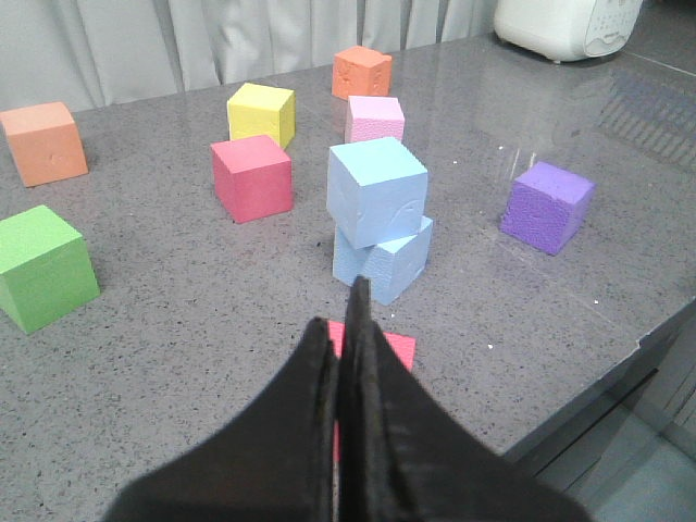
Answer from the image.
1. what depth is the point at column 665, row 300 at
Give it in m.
The point at column 665, row 300 sits about 0.479 metres away.
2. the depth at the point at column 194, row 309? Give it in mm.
Roughly 434 millimetres.
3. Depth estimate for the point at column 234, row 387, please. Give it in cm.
The point at column 234, row 387 sits about 37.8 centimetres away.
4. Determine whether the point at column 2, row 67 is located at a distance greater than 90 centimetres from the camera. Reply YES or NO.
NO.
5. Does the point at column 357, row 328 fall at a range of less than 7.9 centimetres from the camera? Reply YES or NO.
NO.
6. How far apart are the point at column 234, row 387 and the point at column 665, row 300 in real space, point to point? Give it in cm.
About 38.0 centimetres apart.
